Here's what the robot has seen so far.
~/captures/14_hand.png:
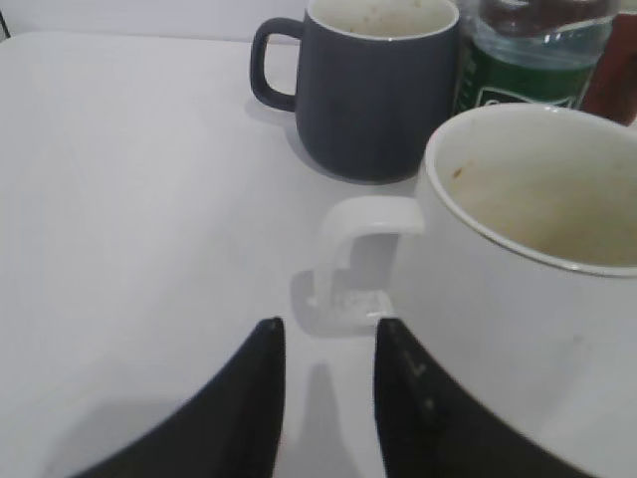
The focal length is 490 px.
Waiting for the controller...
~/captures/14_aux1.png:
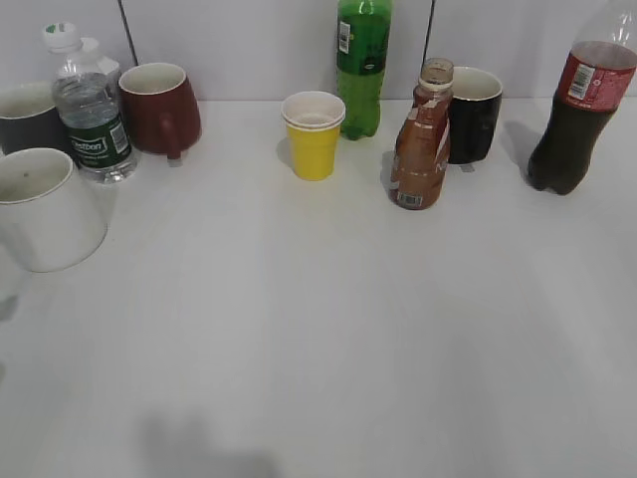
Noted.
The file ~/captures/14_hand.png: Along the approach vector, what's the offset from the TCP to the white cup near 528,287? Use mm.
Approximately 12 mm.
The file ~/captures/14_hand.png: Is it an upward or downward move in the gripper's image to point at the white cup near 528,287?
Looks like up.
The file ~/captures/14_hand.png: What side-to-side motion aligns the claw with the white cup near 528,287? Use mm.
Something like 52 mm to the right.
